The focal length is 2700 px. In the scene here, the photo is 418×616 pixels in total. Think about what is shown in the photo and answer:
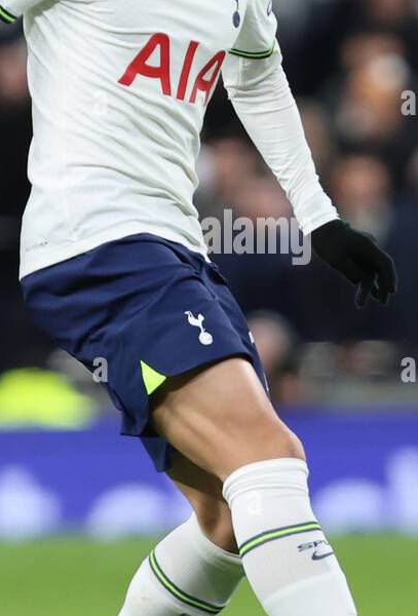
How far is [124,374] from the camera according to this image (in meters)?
5.70

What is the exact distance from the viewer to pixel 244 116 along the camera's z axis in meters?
6.66

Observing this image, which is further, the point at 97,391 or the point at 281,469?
the point at 97,391

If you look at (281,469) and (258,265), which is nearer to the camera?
(281,469)

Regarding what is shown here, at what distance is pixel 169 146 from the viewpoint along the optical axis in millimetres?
5992

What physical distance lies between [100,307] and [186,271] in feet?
0.66

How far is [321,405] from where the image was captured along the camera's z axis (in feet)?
42.4

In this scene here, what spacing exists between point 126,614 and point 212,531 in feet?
1.05

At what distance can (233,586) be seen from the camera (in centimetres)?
617

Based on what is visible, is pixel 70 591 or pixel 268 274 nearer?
pixel 70 591

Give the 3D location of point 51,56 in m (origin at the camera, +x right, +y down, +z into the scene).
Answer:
(-0.35, -0.56, 5.99)

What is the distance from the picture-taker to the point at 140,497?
41.4ft

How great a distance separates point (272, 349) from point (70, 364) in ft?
3.47

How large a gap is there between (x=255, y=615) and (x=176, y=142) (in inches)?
209

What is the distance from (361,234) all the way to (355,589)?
14.3 feet

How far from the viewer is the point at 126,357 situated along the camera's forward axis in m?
5.70

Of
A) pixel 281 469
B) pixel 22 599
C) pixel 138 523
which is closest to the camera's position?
pixel 281 469

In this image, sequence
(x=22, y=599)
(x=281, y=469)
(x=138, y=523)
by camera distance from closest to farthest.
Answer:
1. (x=281, y=469)
2. (x=22, y=599)
3. (x=138, y=523)

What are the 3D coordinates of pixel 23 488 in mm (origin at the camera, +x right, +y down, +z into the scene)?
(-877, 850, 12782)

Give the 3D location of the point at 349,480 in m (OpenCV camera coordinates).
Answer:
(0.66, 0.81, 12.72)

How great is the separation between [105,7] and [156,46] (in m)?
0.14

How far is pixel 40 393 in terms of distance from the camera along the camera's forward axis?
1297 centimetres

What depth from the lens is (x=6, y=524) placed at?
12.8 meters
